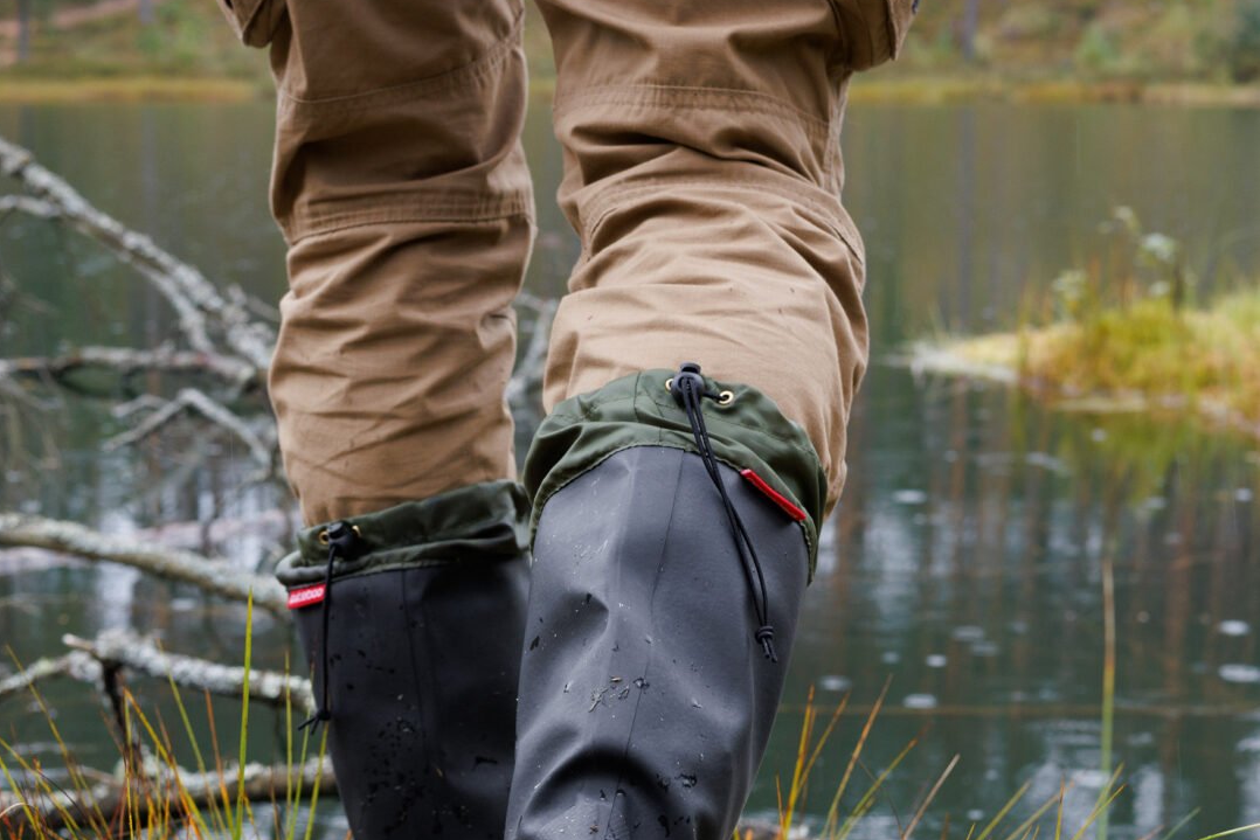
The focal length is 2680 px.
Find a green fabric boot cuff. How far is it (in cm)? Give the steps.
Location: (670, 428)
Edge pixels: (544, 424), (821, 460)
Size in the image = √((821 − 544)² + (460 − 424)²) = 279 px
Real size ≈ 14.0 cm
Depth = focal length × real size / size in the image = 2680 × 14.0 / 279 = 134.5 cm
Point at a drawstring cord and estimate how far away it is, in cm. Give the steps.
Location: (743, 540)
Edge pixels: (683, 367), (775, 658)
Size in the image = √((775 − 683)² + (658 − 367)²) = 305 px
Real size ≈ 15.1 cm
Depth = focal length × real size / size in the image = 2680 × 15.1 / 305 = 132.7 cm
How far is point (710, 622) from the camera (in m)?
1.305
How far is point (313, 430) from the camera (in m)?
1.554
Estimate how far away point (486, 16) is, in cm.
150.4
